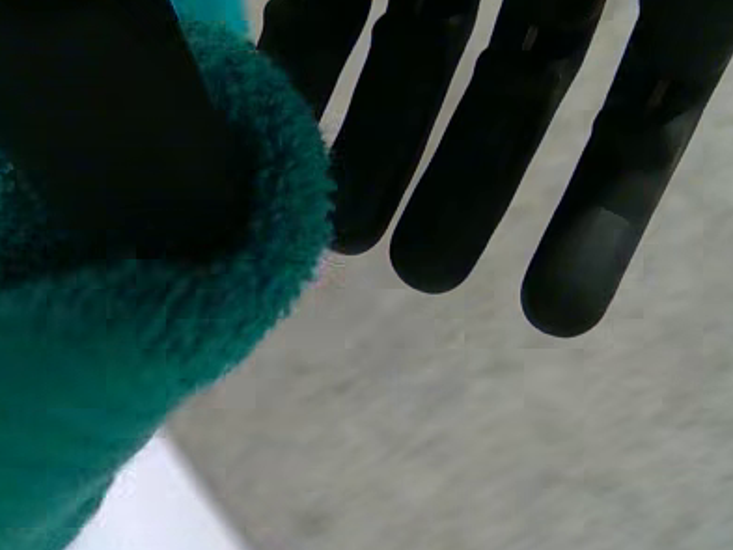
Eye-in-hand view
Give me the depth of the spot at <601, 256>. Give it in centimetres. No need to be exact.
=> I'd estimate 13 cm.
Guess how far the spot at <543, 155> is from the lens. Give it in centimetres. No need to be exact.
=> I'd estimate 66 cm.
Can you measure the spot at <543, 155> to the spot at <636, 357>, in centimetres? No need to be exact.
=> Looks like 19 cm.
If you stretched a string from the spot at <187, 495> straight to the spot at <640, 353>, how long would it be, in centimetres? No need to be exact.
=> I get 41 cm.
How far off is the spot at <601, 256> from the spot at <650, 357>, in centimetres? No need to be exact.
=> I'd say 52 cm.
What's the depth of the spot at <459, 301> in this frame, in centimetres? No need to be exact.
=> 65 cm, roughly.
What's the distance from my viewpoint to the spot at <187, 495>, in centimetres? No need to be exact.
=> 65 cm, roughly.
